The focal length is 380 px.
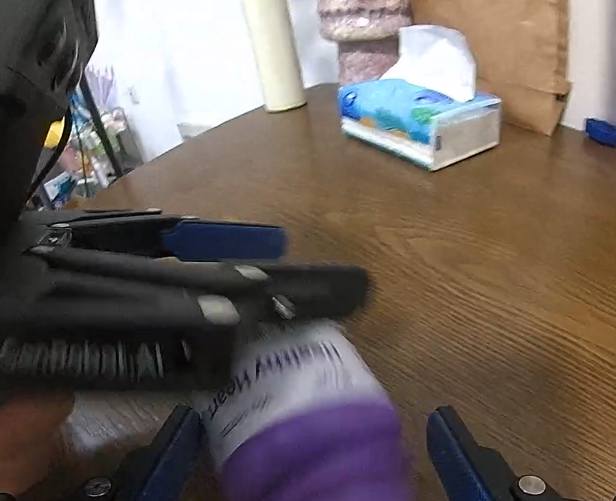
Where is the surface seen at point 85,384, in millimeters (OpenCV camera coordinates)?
(-46, 25, 63)

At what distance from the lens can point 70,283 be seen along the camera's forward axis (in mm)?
73

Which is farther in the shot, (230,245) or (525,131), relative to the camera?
(525,131)

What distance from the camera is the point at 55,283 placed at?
7.1 cm

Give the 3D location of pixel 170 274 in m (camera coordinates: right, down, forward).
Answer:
(-0.032, 0.005, 0.084)

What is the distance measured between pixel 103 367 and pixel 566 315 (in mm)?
210

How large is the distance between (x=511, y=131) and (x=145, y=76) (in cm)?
131.8

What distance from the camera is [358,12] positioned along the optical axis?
1.366 feet

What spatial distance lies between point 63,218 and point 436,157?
0.900 ft

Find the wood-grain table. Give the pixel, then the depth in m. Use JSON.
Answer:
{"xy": [596, 310], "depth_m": 0.166}

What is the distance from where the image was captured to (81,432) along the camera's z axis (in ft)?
0.530

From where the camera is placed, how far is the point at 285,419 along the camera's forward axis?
0.085 metres

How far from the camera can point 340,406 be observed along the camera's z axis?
88 millimetres

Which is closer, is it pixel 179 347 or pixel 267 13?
pixel 179 347

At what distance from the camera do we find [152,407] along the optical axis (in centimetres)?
17.0

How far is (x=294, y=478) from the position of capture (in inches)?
3.07

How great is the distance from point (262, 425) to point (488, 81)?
1.482ft

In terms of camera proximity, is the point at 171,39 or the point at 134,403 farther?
the point at 171,39
